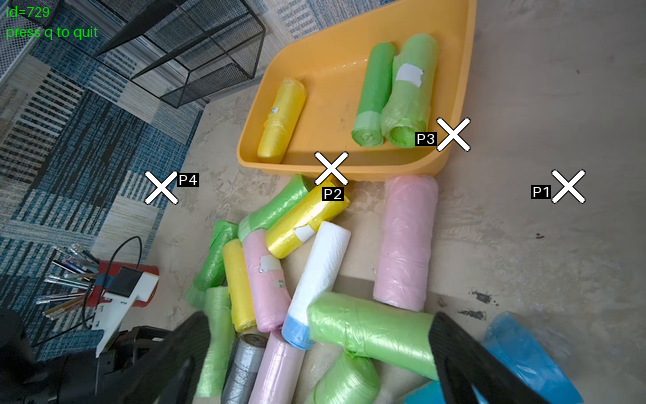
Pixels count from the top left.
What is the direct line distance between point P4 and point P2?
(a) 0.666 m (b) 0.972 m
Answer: (a)
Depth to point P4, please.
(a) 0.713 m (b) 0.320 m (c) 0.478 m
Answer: (a)
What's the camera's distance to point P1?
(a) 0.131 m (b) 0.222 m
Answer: (b)
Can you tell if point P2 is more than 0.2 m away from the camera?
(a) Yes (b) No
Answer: (a)
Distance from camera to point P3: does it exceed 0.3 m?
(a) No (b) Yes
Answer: (a)
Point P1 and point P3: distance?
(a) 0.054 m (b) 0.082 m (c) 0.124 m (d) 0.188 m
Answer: (c)
